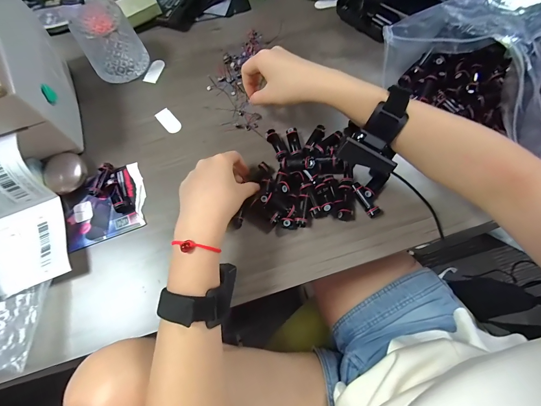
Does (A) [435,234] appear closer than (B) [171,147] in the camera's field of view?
Yes

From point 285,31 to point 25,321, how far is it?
57.6 centimetres

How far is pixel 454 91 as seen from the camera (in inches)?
16.23

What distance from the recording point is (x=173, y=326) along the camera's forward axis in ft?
0.80

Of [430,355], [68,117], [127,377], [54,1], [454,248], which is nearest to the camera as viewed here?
[127,377]

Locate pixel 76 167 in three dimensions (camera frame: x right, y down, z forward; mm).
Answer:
(-270, -50, 384)

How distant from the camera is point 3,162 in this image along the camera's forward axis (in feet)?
1.05

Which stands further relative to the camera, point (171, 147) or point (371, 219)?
point (171, 147)

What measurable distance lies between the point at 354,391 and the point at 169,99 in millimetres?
495

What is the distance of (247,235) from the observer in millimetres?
361

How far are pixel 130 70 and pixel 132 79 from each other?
0.02m

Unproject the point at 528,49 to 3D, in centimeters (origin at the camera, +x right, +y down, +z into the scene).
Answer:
(26.5, -15.7, 28.3)

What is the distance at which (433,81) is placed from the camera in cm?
41.1

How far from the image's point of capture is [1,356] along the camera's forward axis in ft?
1.03

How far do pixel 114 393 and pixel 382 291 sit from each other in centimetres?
39.8

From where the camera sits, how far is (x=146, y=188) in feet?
1.29

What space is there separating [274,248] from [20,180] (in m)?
0.32

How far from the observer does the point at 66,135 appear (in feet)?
1.22

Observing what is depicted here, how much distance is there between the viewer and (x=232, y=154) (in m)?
0.33

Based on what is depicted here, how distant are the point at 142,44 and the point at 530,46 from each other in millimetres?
524

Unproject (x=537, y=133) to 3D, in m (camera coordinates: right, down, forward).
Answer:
(0.302, -0.079, 0.312)

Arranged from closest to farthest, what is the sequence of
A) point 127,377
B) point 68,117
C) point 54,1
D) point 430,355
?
1. point 127,377
2. point 430,355
3. point 68,117
4. point 54,1
